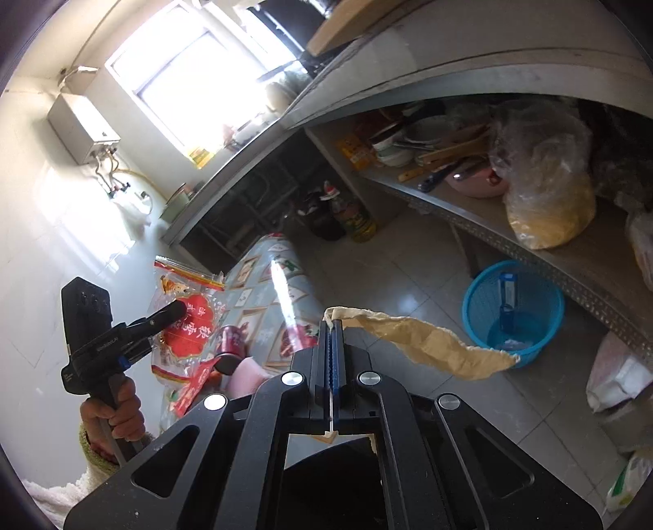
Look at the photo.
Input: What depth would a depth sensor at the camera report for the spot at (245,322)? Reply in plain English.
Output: Looks like 56.9 cm.
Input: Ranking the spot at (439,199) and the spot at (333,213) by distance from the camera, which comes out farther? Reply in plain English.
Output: The spot at (333,213) is further.
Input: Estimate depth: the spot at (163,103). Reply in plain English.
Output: Approximately 124.0 cm.
